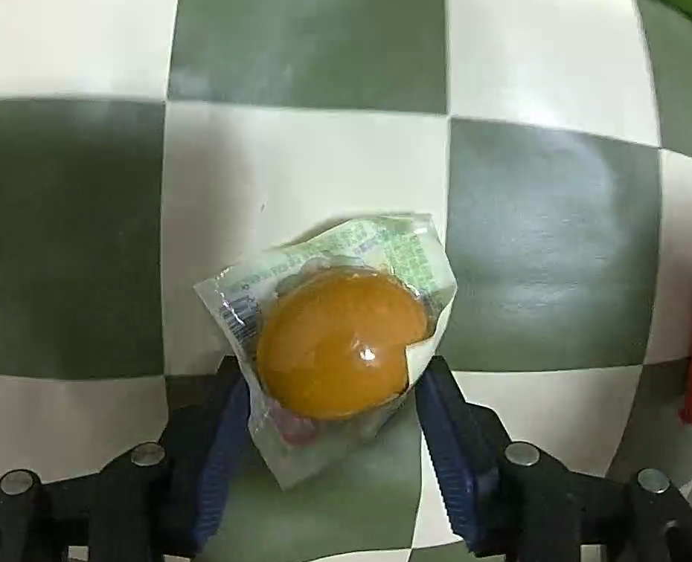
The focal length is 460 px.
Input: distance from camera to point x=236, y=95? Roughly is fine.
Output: It's 11 centimeters away.
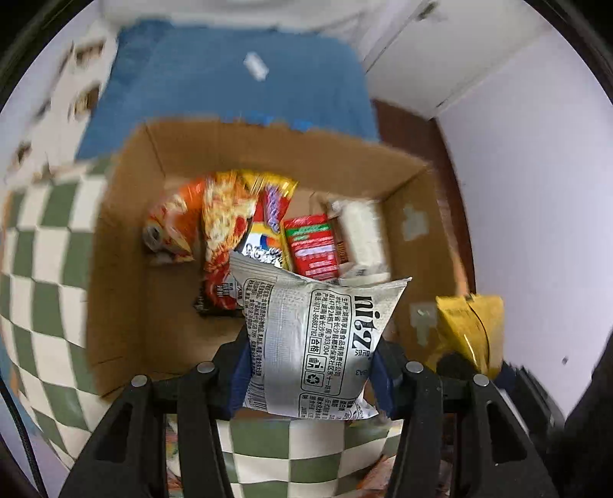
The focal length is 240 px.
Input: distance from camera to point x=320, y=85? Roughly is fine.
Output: It's 74 centimeters away.
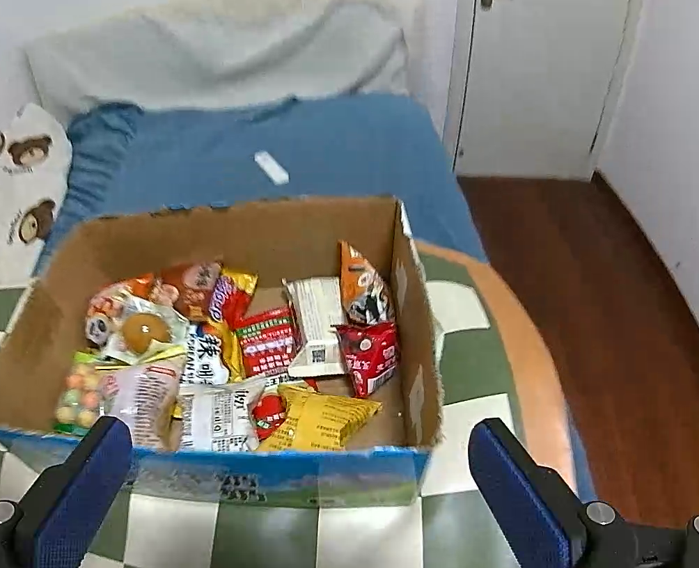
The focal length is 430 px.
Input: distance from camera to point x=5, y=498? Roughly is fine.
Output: It's 27 centimeters away.
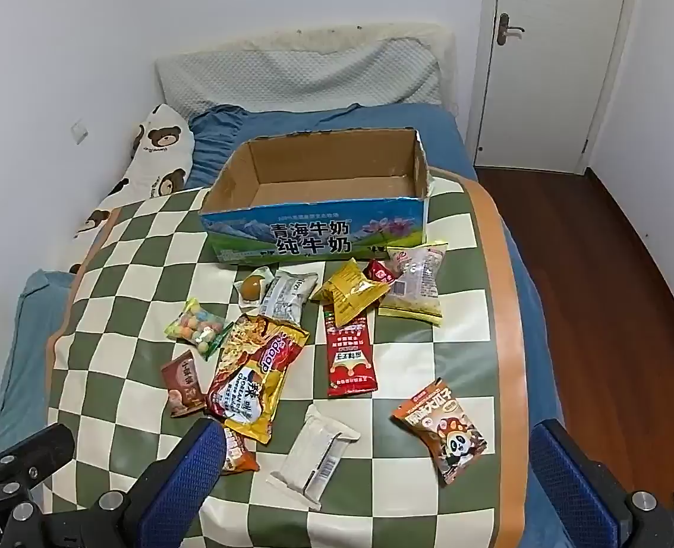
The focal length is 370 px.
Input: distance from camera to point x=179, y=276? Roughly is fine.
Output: It's 60 centimeters away.
